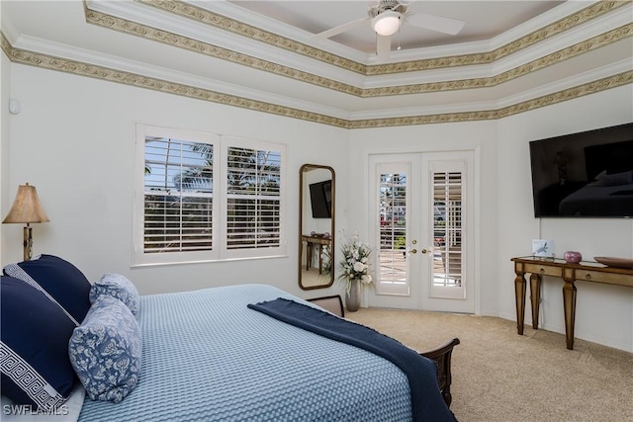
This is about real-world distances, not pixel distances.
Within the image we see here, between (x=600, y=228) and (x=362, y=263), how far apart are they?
8.14 feet

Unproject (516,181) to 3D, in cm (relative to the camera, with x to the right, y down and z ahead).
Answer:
(236, -35, 416)

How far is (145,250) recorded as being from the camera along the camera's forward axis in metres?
3.39

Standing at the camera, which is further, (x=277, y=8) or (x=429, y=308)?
(x=429, y=308)

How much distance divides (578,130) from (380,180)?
2.20 meters

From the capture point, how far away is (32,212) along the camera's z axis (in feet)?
8.30

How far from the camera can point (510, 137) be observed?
4.23 metres

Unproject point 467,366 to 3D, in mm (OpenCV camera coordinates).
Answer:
(1235, 1272, 2889)

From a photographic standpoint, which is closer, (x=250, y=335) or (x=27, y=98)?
(x=250, y=335)

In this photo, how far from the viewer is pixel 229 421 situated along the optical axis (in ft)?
3.56

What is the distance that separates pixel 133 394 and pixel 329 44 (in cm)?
350

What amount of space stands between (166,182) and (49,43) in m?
1.44

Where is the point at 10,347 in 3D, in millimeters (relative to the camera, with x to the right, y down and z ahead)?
(-937, 418, 1080)

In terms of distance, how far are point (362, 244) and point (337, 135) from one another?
1505 millimetres

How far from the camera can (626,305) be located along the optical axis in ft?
10.5

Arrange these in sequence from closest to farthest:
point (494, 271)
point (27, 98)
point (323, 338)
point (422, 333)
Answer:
point (323, 338) → point (27, 98) → point (422, 333) → point (494, 271)

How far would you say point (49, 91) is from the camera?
2.96m

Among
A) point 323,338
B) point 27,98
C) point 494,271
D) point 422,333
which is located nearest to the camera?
point 323,338

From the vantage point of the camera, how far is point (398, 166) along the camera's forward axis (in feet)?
15.6

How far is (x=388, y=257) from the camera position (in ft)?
15.5

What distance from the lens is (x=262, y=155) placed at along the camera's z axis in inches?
163

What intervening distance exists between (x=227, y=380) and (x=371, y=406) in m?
0.54

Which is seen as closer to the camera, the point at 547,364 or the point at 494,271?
the point at 547,364
